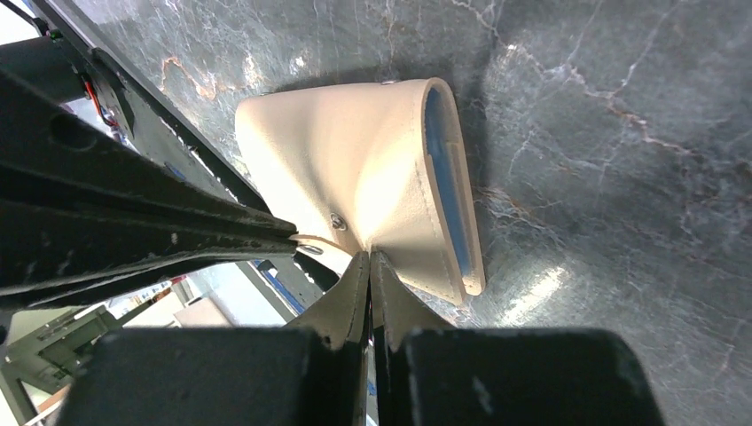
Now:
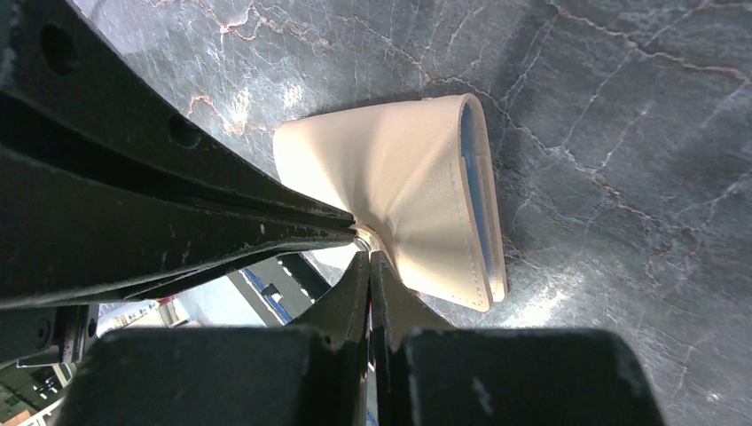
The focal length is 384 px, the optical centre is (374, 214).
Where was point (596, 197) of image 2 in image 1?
[614, 130]
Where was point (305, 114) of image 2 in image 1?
[270, 63]
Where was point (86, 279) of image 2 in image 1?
moved
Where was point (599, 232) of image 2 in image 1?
[619, 178]
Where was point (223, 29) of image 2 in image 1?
out of view
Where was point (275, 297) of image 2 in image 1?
[271, 272]
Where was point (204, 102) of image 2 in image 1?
[174, 64]
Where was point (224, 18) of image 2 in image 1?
out of view
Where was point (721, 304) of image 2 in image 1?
out of view
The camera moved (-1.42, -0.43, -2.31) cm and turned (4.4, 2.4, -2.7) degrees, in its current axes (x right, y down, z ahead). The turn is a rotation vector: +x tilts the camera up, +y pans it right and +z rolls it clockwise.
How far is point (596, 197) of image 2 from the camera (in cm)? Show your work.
Match in image 1: (614, 130)
Lens distortion: small
Corrected for the turn = (614, 130) rotated by (-4.4, -2.4, 2.7) degrees = (592, 173)
Parallax in y = 173 − 197 = -24 px
Pixels from centre = 173 − 214 = -41 px
Depth = (focal length × move down − pixels from centre × move ahead) / parallax = (384 × (-0.43) − (-41) × (-2.31)) / (-24) = (-165.12 − 94.71) / (-24) = -259.83 / (-24) = 10.8 cm
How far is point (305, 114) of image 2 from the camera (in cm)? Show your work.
Match in image 1: (270, 63)
Lens distortion: small
Corrected for the turn = (270, 63) rotated by (-4.4, -2.4, 2.7) degrees = (262, 90)
Parallax in x = 262 − 305 = -43 px
Pixels from centre = 262 − 374 = -112 px
Depth = (focal length × move right − pixels from centre × move ahead) / parallax = (384 × (-1.42) − (-112) × (-2.31)) / (-43) = (-545.28 − 258.72) / (-43) = -804 / (-43) = 18.7 cm
